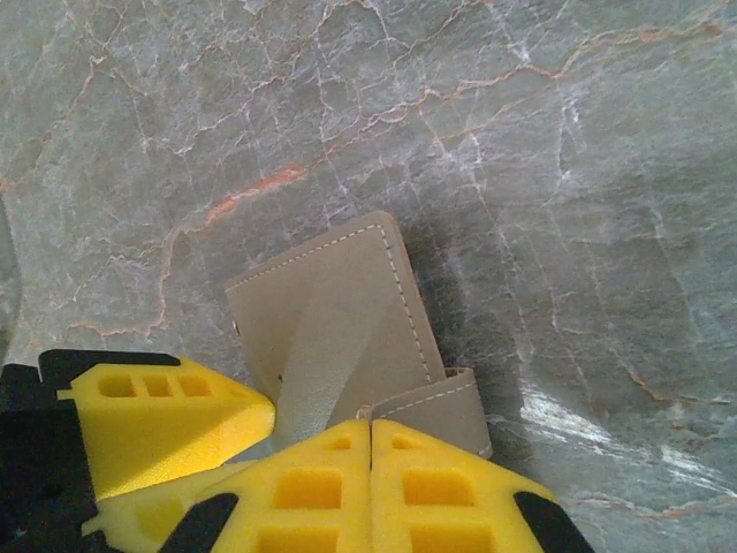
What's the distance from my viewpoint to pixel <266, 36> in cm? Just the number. 15.0
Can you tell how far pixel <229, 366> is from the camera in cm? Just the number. 18.3
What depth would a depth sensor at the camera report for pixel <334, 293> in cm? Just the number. 12.7
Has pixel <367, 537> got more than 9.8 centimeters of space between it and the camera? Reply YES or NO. NO
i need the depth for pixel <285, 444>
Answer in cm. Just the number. 15.3
